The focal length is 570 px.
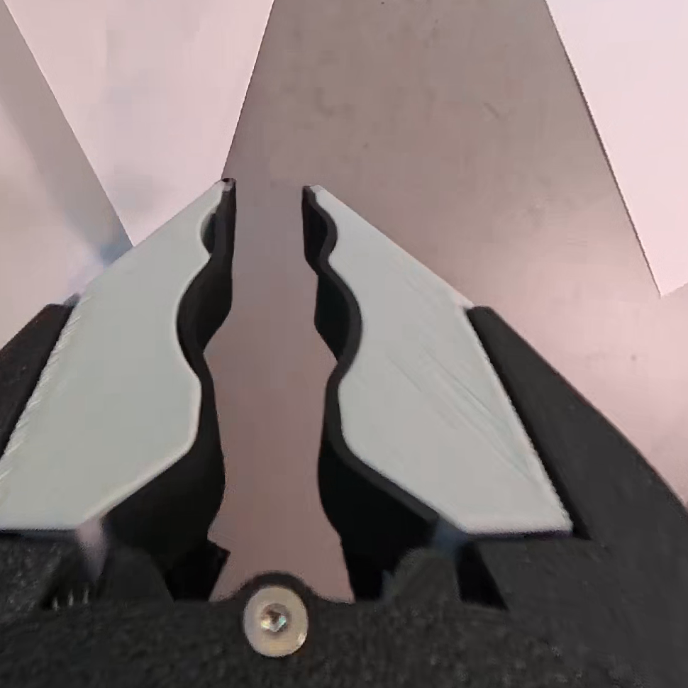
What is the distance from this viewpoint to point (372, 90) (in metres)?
0.194

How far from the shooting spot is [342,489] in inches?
3.02

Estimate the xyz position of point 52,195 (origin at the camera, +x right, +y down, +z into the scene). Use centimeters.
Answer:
(-9.1, -4.6, 16.2)

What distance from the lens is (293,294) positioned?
0.192 m

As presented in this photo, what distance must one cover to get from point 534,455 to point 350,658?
35 mm

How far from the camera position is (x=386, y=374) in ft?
0.283

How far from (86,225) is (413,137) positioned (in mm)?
117

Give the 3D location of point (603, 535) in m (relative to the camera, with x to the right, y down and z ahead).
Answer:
(0.028, 0.020, 0.071)

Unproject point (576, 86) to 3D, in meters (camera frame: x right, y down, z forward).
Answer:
(0.089, -0.102, 0.222)

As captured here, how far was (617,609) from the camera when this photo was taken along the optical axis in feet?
0.214

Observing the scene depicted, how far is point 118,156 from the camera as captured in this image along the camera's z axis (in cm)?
16.8

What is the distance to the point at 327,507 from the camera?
0.273 ft

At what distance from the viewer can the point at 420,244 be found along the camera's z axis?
0.675 ft

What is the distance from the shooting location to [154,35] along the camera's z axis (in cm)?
16.7
